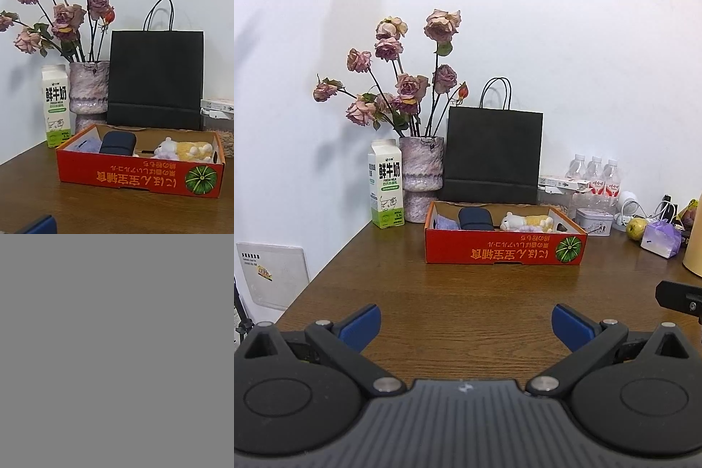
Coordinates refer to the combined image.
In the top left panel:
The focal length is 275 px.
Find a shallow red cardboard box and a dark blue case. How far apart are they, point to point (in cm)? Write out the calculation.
Shallow red cardboard box: pixel (139, 178), depth ≈ 51.4 cm
Dark blue case: pixel (118, 143), depth ≈ 58.5 cm
Offset across the image ≈ 8.3 cm
Depth offset = 58.5 - 51.4 = 7.1 cm
Distance = sqrt(offset across the image^2 + depth offset^2) = sqrt(8.3^2 + 7.1^2) = 10.9 cm
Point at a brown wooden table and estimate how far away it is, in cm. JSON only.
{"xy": [146, 219], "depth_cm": 43.2}
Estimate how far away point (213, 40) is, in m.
0.720
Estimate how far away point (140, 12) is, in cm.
74.2
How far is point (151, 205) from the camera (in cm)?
47.5
